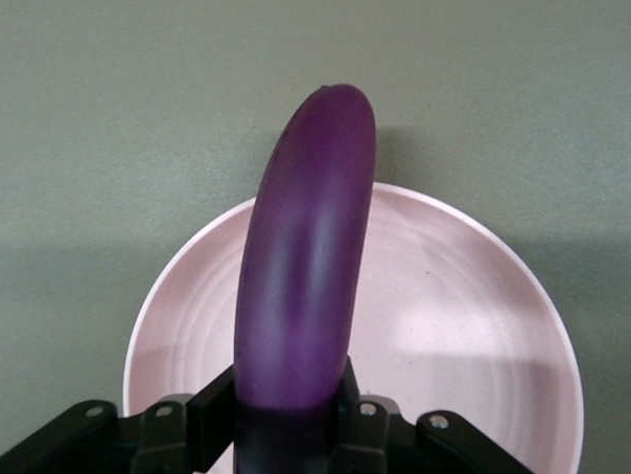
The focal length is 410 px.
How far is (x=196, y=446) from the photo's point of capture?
0.309 ft

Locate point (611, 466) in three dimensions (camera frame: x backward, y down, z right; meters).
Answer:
(-0.187, 0.107, 0.138)

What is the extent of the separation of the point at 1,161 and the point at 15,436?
15.2 centimetres

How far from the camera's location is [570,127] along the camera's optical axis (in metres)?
0.185

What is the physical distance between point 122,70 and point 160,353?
14.5cm

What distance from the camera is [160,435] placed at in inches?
3.92

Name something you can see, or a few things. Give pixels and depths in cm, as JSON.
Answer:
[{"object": "eggplant", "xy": [305, 267], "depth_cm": 11.1}, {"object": "pink plate", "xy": [482, 331], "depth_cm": 18.6}]

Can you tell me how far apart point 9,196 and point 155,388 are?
13.4 cm

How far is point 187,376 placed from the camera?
19.5 centimetres

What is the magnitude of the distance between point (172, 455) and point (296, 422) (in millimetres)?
35

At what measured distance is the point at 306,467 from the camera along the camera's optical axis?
0.115 meters

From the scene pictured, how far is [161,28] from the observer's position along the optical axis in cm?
20.7

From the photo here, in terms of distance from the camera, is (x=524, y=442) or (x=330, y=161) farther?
(x=524, y=442)

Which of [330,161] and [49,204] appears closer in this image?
[330,161]

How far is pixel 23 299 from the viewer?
22.1 cm

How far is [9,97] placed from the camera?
218mm

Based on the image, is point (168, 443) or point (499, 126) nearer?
point (168, 443)

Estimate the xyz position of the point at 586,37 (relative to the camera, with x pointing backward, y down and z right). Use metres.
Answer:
(-0.183, -0.091, 0.123)
